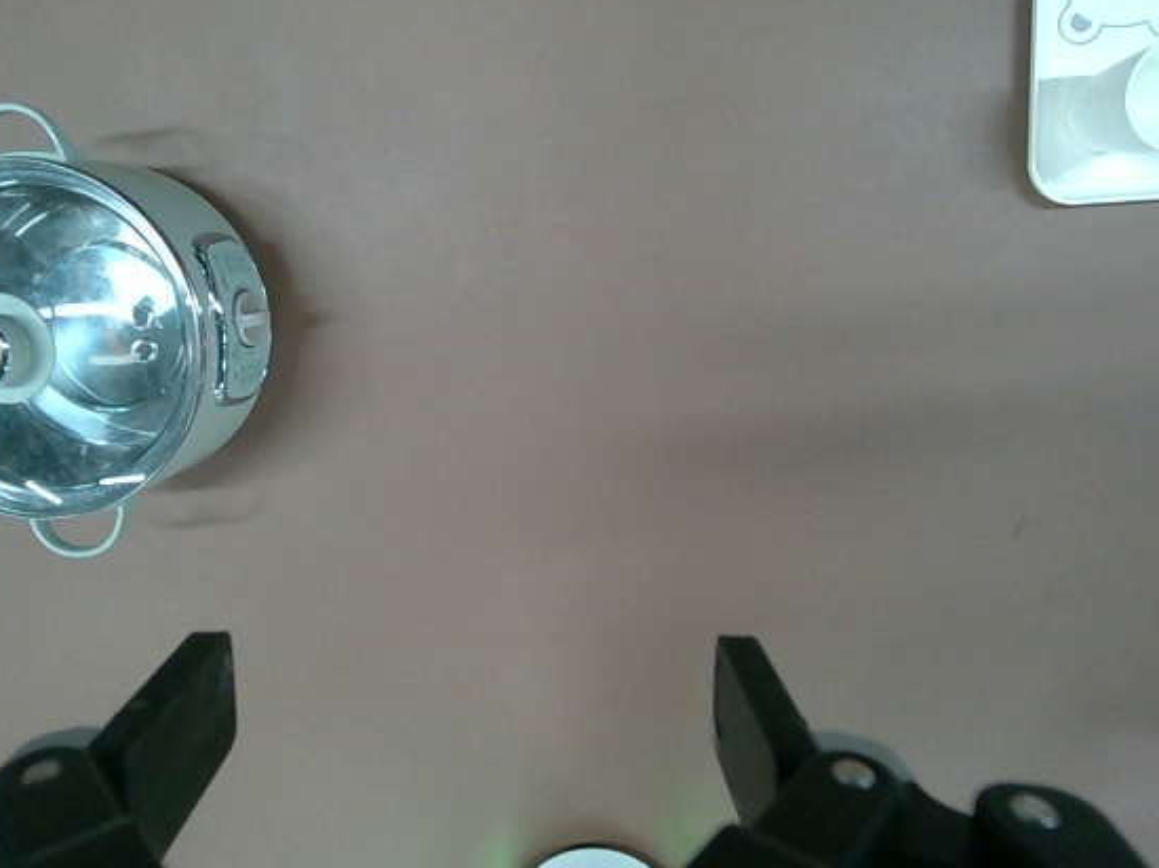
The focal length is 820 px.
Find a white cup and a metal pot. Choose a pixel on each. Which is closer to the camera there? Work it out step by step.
White cup: pixel (1134, 108), depth: about 54.4 cm
Metal pot: pixel (28, 277), depth: about 60.1 cm
Compare the depths: 54.4 < 60.1
Closer: white cup
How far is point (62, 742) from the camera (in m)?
0.118
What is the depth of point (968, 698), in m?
0.678
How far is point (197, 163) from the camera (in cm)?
64.7
